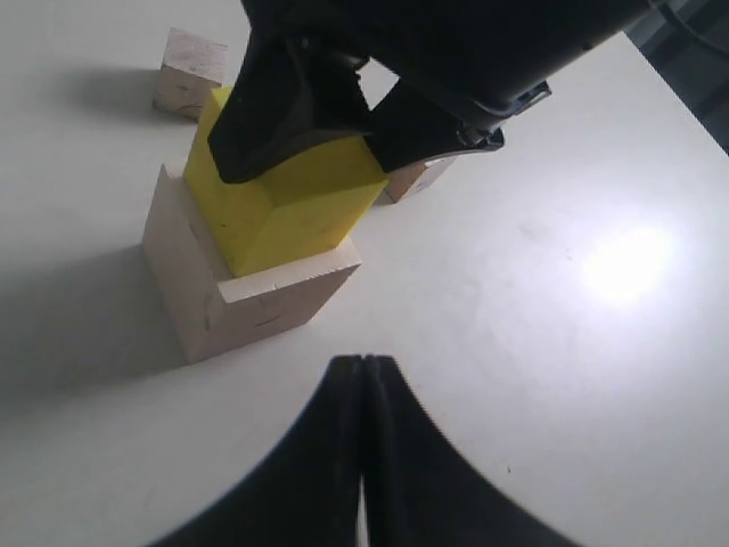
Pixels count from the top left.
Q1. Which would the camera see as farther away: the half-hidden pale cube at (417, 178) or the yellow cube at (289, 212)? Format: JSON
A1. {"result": "half-hidden pale cube"}

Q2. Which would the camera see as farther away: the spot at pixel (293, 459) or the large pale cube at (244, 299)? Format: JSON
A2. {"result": "large pale cube at (244, 299)"}

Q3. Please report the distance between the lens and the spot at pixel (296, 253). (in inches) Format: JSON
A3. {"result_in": 10.5}

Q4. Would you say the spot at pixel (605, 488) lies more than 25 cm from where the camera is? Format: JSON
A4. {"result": true}

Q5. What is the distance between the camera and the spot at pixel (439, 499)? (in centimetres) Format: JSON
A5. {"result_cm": 6.8}

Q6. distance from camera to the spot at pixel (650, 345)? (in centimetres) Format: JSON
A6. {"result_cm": 49.2}

